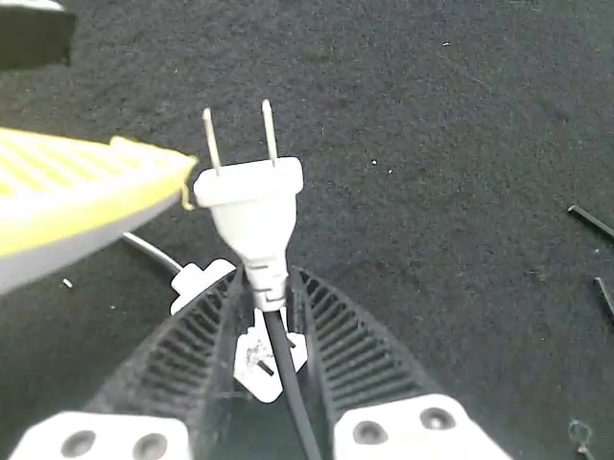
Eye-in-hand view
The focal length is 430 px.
Q1. Which is the more faraway one, the plug at (251, 206) or the counter at (460, 114)? Return JSON.
A1. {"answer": "counter"}

Q2. How much further from the camera does the point at (567, 58) appear to be than the point at (345, 436), in cm? Roughly is fine. Return JSON.
A2. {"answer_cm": 18}

Q3. Figure out the depth difference between the point at (433, 61) and the closer point at (315, 350)
Measure in cm. Roughly is fine. Return JSON.
A3. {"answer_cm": 14}

Q4. I want to know how far the point at (470, 344) is from the camera. Measure in cm. Roughly is fine. Return JSON.
A4. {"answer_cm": 19}

Q5. Is the point at (454, 25) in excess of 20 centimetres from the lens? Return JSON.
A5. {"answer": true}

